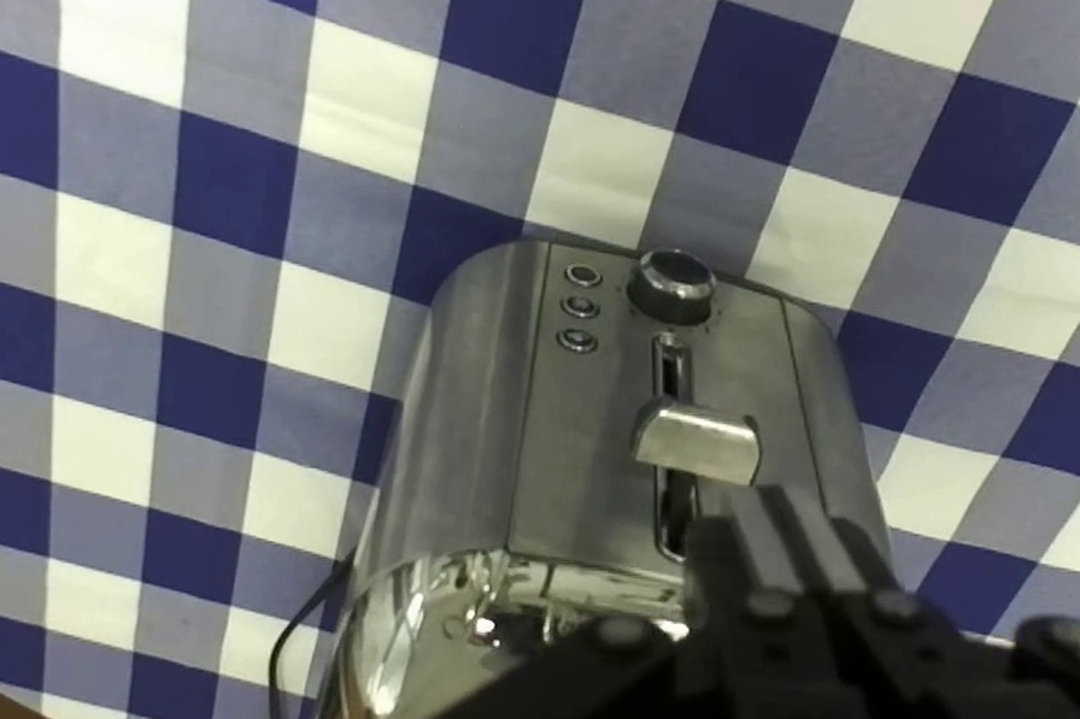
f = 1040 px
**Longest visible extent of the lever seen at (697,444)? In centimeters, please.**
At full length, the lever seen at (697,444) measures close to 3.1 cm.

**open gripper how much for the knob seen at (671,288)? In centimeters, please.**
A gripper closing on the knob seen at (671,288) needs an opening of about 2.6 cm.

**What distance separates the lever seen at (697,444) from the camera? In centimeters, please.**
Seen from the camera, the lever seen at (697,444) lies at a depth of 25.1 cm.

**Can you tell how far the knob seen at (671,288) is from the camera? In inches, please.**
In camera coordinates, the knob seen at (671,288) has a depth of 12.6 in.

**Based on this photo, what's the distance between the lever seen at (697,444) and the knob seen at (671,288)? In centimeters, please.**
The actual distance between the lever seen at (697,444) and the knob seen at (671,288) is close to 8.4 cm.

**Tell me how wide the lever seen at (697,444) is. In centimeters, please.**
The physical width of the lever seen at (697,444) comes out to 1.7 cm.

